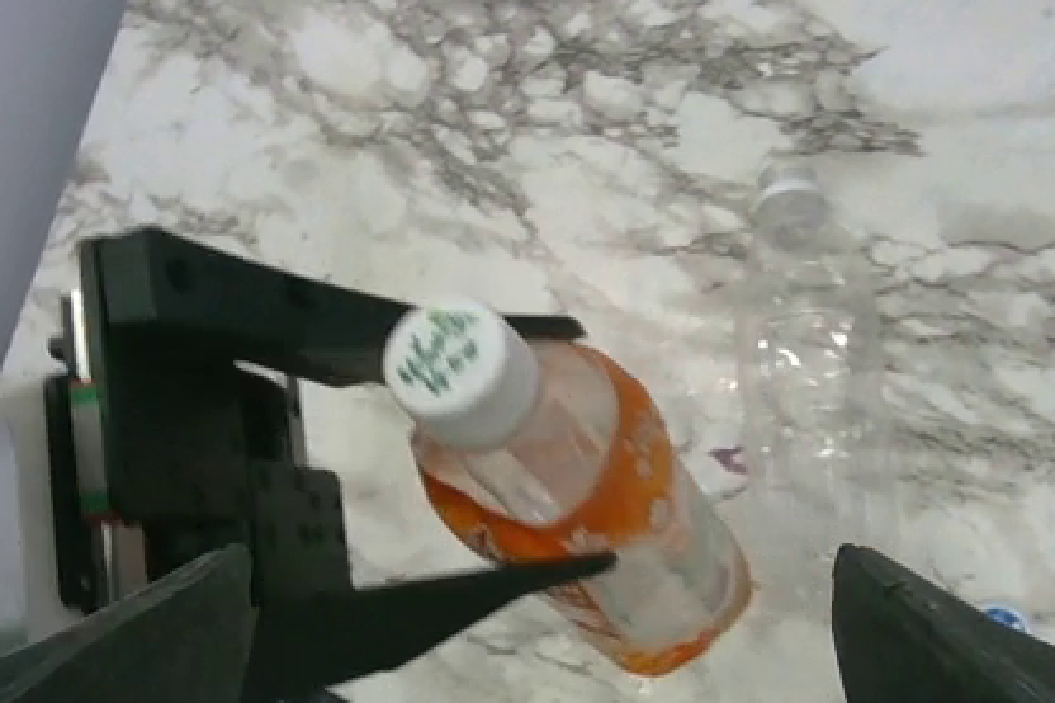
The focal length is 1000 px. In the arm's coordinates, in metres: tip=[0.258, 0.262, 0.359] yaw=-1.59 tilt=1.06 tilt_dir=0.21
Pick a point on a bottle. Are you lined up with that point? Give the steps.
Bottle: at (543, 450)
Where the gripper would land if lowered vertically: (858, 584)
Gap right in the image ≈ -0.035 m
Gap up in the image ≈ 0.031 m
Image right, in the arm's axes = (cos(yaw), sin(yaw)) = (cos(-1.59), sin(-1.59)) = (-0.019, -1.000)
Image up, in the arm's axes = (-sin(yaw), cos(yaw)) = (1.000, -0.019)
Move = gap right × image right + gap up × image up = -0.035 × (-0.019, -1.000) + 0.031 × (1.000, -0.019) = (0.032, 0.034) m
New position = tip + move = (0.258, 0.262) + (0.032, 0.034) = (0.290, 0.296) m
Length of the move = √(0.032² + 0.034²) = 0.047 m
Lined up (within 0.02 m)? 0.047 ≥ 0.02, so no
